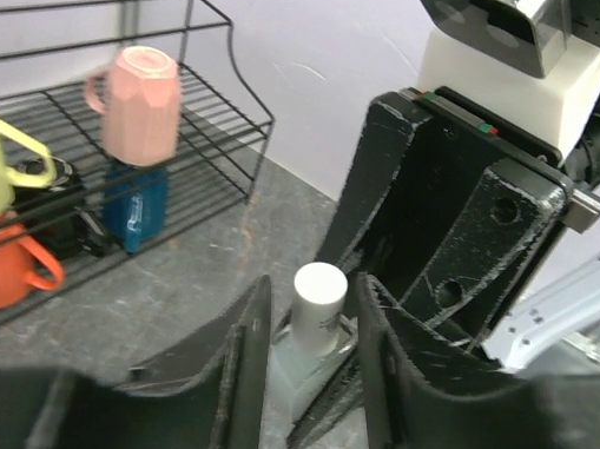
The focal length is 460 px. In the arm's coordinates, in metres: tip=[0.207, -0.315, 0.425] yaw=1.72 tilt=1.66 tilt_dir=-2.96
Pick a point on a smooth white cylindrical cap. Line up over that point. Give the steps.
Smooth white cylindrical cap: at (321, 285)
Where the gripper would land: (314, 286)
Gap right in the picture ≈ -0.001 m
Gap up in the picture ≈ -0.010 m
Picture right, in the arm's axes = (cos(yaw), sin(yaw)) = (cos(1.72), sin(1.72)) = (-0.149, 0.989)
Picture up, in the arm's axes = (-sin(yaw), cos(yaw)) = (-0.989, -0.149)
Move = gap right × picture right + gap up × picture up = -0.001 × (-0.149, 0.989) + (-0.010) × (-0.989, -0.149) = (0.010, 0.001) m
Goal = tip + move = (0.207, -0.315) + (0.010, 0.001) = (0.217, -0.314) m
Distance to move = √(0.010² + 0.001²) = 0.010 m
Lined up to begin with (within 0.02 m)? 0.010 < 0.02, so yes
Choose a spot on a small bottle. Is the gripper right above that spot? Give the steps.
Small bottle: at (310, 348)
Where the gripper would land: (314, 286)
Gap right in the picture ≈ 0.003 m
Gap up in the picture ≈ -0.016 m
Picture right, in the arm's axes = (cos(yaw), sin(yaw)) = (cos(1.72), sin(1.72)) = (-0.149, 0.989)
Picture up, in the arm's axes = (-sin(yaw), cos(yaw)) = (-0.989, -0.149)
Move = gap right × picture right + gap up × picture up = 0.003 × (-0.149, 0.989) + (-0.016) × (-0.989, -0.149) = (0.015, 0.005) m
Goal = tip + move = (0.207, -0.315) + (0.015, 0.005) = (0.222, -0.310) m
Distance to move = √(0.015² + 0.005²) = 0.016 m
Lined up (within 0.02 m)? 0.016 < 0.02, so yes
